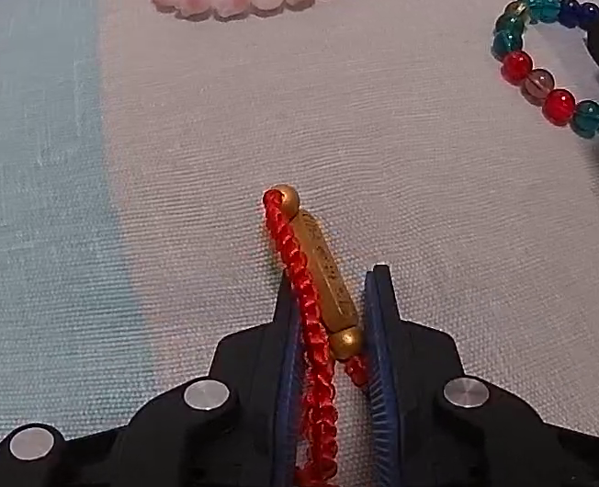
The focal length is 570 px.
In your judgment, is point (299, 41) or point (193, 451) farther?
point (299, 41)

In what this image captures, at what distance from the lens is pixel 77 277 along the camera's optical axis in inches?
4.96

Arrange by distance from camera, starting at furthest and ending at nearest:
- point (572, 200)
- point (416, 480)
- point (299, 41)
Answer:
point (299, 41) > point (572, 200) > point (416, 480)

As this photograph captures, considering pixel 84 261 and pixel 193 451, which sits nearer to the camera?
pixel 193 451

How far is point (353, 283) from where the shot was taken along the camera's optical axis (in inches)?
5.01

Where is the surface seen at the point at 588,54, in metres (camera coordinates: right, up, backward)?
(0.102, 0.064, -0.172)

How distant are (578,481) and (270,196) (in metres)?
0.089

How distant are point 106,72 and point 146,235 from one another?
2.27 inches

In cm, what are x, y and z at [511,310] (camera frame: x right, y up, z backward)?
(5.0, -1.7, -12.7)

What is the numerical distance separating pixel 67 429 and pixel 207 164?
7.4 cm

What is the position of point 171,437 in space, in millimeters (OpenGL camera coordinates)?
(-17, -26, -72)

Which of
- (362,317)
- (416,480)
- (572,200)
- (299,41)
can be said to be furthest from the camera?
(299,41)

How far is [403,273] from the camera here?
5.11 inches

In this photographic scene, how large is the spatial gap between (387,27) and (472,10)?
0.035 m

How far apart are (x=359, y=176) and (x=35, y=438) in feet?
0.328

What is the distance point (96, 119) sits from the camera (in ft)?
0.482

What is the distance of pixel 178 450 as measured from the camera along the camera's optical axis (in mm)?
69

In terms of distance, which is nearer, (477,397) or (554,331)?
(477,397)

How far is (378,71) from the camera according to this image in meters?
0.162

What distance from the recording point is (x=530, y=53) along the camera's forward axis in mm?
170

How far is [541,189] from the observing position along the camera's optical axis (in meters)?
0.144

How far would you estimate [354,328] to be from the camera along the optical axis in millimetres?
117
